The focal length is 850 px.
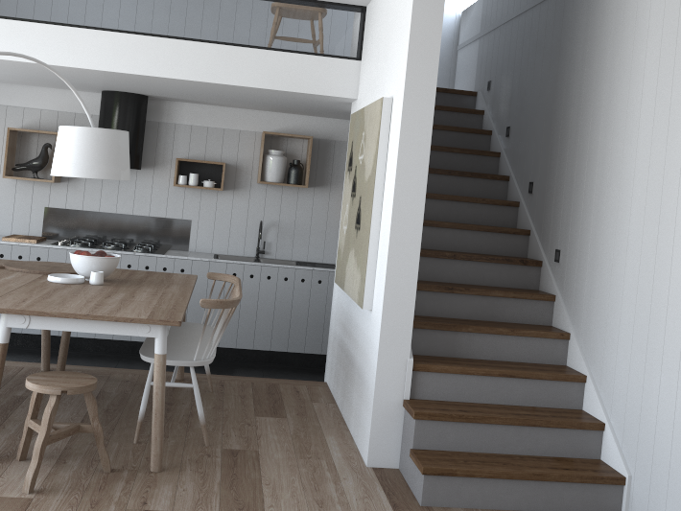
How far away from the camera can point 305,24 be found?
6.20 m

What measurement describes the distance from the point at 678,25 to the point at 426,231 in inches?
86.8

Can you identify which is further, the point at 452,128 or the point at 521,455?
the point at 452,128

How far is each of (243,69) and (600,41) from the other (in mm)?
2546

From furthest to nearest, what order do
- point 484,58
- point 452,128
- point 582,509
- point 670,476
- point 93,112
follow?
point 93,112, point 484,58, point 452,128, point 582,509, point 670,476

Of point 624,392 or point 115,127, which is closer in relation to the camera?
point 624,392

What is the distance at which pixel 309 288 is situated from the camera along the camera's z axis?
7.65m

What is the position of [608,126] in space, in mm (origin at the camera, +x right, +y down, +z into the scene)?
(1515, -732, 4745)

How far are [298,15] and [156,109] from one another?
2262mm

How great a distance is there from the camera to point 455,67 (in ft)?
27.0

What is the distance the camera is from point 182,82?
6.28 m

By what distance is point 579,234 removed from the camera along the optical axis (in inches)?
198

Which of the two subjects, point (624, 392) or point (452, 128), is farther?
point (452, 128)

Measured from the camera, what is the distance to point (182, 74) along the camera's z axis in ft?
19.9

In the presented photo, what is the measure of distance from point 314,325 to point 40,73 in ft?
10.4

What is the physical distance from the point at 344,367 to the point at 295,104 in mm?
2512

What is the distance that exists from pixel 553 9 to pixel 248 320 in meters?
3.73

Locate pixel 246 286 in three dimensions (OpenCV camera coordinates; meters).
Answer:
(-0.84, 0.27, 7.58)

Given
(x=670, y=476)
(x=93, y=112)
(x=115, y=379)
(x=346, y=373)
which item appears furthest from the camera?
(x=93, y=112)

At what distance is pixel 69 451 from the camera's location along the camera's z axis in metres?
4.44

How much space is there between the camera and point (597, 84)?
4.93 meters

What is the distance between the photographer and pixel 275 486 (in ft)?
13.8

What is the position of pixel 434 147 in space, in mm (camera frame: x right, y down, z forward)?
(729, -838, 6504)
